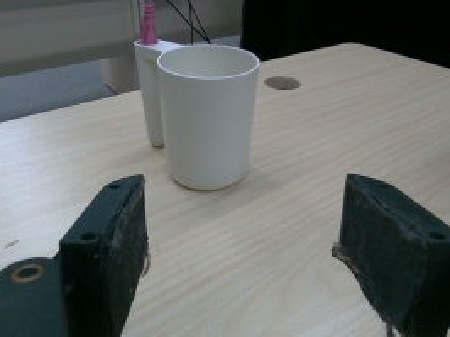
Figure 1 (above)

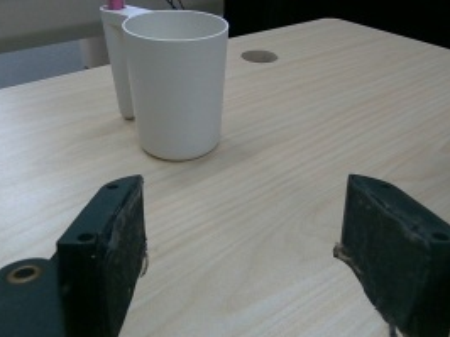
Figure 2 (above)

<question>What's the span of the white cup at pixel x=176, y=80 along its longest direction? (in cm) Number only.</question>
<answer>11.7</answer>
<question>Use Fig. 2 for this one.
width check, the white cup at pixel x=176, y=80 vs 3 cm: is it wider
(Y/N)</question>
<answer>Y</answer>
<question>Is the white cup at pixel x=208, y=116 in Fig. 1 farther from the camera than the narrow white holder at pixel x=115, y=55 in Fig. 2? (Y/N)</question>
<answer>N</answer>
